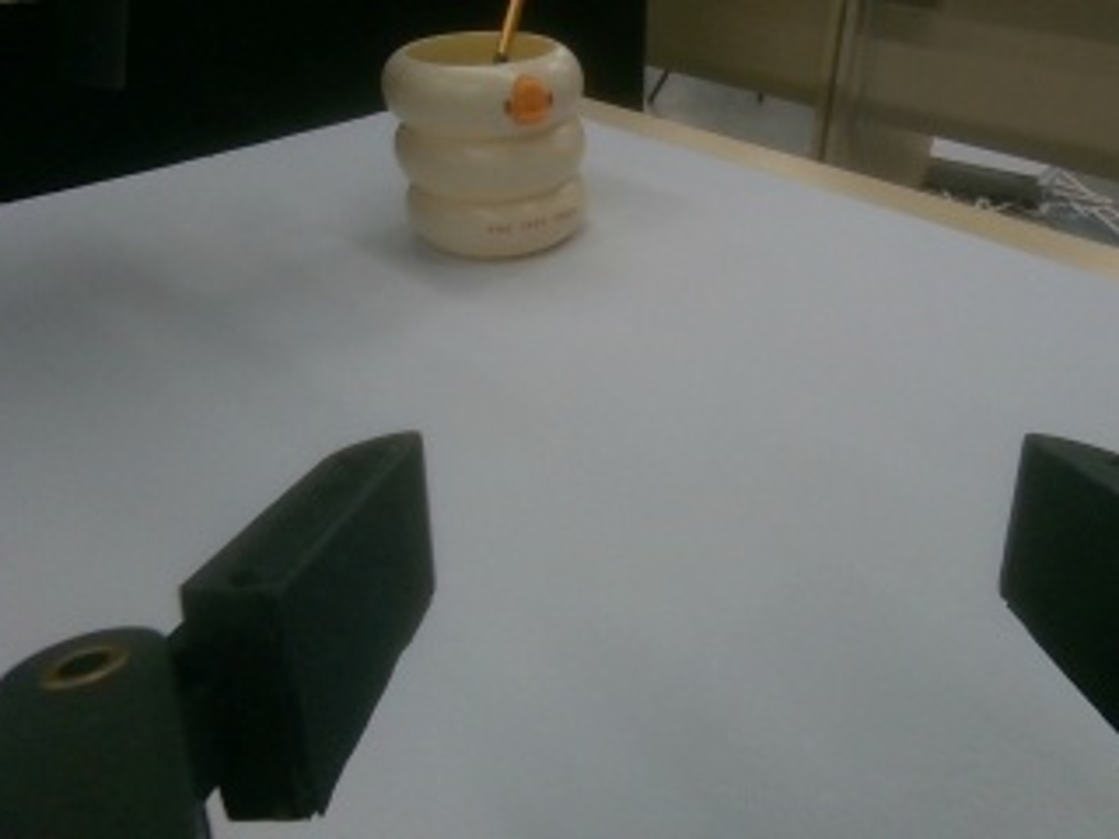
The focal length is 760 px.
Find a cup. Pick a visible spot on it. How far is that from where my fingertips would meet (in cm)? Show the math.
Where the fingertips would meet: pixel (705, 463), depth ≈ 11.2 cm
Cup: pixel (491, 134), depth ≈ 37.4 cm
Forward = object depth − fingertip depth = 37.4 − 11.2 = 26.2 cm
Right of the fingertips ≈ -8.5 cm
Down from the fingertips ≈ -14.7 cm
Distance = √(forward² + right² + down²) = √(26.2² + (-8.5)² + (-14.7)²) = 31.2 cm
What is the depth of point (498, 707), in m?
0.209
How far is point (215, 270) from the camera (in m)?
0.404
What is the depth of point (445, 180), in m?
0.390
